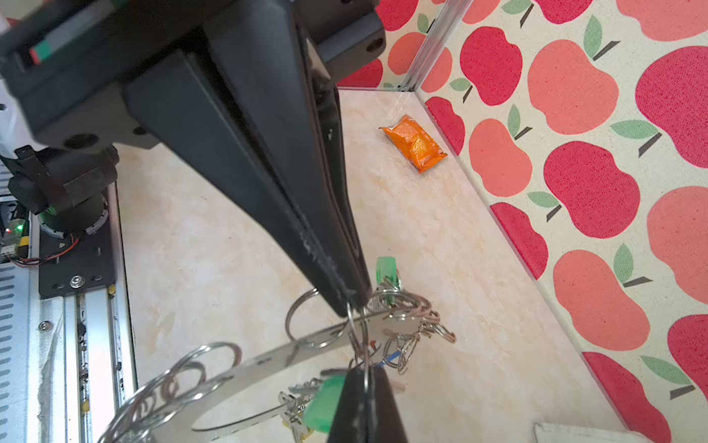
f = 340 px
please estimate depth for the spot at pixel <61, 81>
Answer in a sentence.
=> The distance between the camera and the spot at pixel <61, 81> comes out to 8.2 cm.
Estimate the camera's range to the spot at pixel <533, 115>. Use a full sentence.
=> The picture puts the spot at pixel <533, 115> at a depth of 70.2 cm.
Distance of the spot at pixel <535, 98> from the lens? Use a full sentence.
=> The spot at pixel <535, 98> has a depth from the camera of 69.3 cm.
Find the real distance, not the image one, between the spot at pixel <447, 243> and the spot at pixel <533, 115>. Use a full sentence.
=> The actual distance between the spot at pixel <447, 243> and the spot at pixel <533, 115> is close to 32.0 cm.
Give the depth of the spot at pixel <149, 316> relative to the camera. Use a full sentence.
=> The range from the camera to the spot at pixel <149, 316> is 43.9 cm.
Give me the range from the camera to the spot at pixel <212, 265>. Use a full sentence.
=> The z-distance from the camera to the spot at pixel <212, 265> is 49.6 cm.
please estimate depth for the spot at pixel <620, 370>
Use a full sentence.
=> From the lens, the spot at pixel <620, 370> is about 65.5 cm away.
